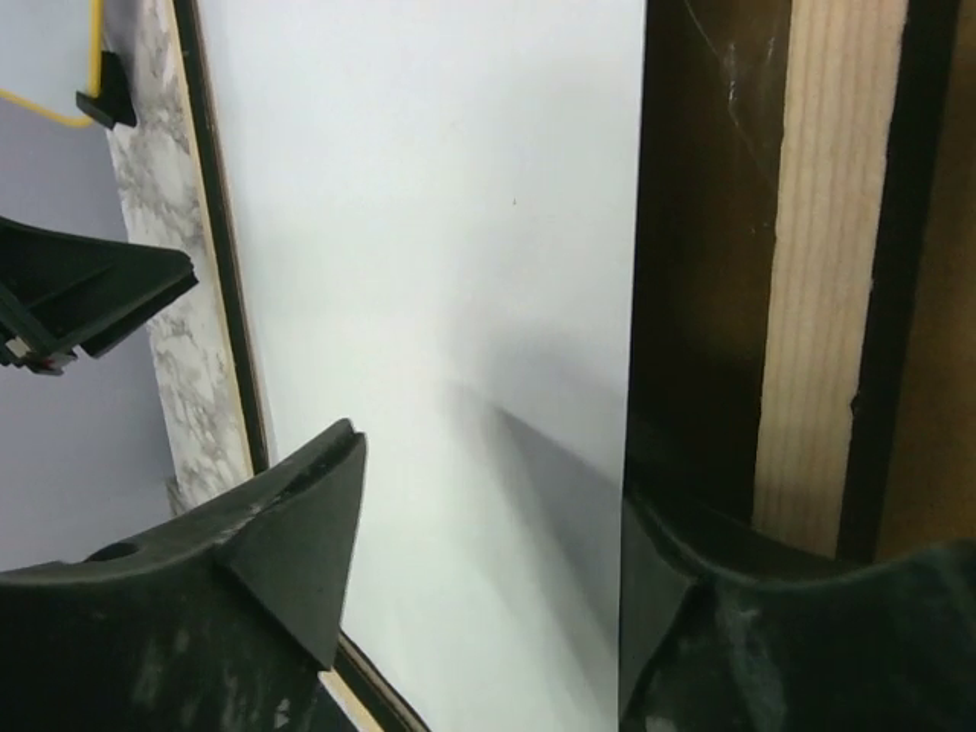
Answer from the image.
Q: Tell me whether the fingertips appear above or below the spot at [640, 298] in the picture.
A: below
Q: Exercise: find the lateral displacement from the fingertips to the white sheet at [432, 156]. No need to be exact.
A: left by 13 millimeters
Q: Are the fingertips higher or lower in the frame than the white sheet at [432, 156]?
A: lower
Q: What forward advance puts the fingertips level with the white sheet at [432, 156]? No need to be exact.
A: 90 millimeters
